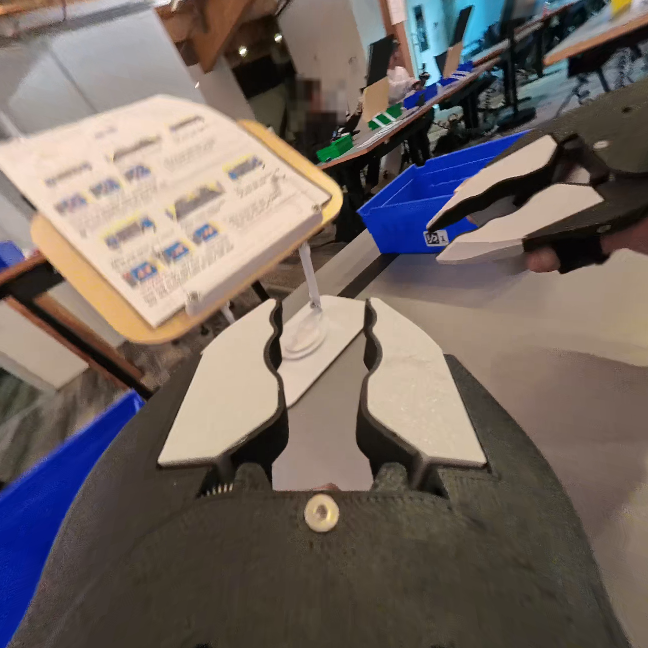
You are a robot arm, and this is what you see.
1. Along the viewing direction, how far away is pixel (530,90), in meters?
4.08 m
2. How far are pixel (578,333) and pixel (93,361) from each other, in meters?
2.81 m
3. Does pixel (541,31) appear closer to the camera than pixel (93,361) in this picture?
no
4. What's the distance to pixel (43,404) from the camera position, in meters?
2.96 m
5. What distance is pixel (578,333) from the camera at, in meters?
0.27 m
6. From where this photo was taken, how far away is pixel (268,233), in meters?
0.35 m
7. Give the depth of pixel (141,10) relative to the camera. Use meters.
3.22 m
